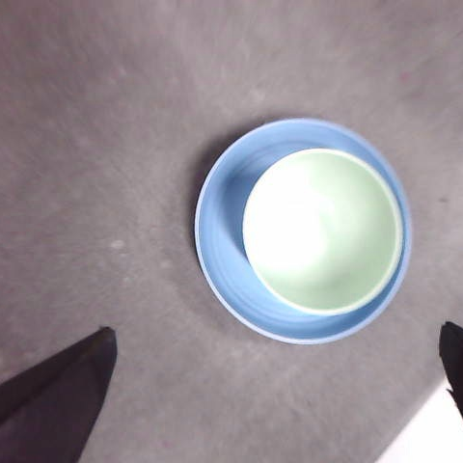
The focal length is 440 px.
[request] If you guide a person sharing the camera's view toward the bowl at (323, 229) by clock directions, with 12 straight ahead, is it closer to 9 o'clock or 3 o'clock? Answer in JSON.
[reply] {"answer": "3 o'clock"}
[request] A crop window starts centred on the image; to move it farther from the bowl at (323, 229), should it slide left or right? Answer in JSON.
[reply] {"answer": "left"}
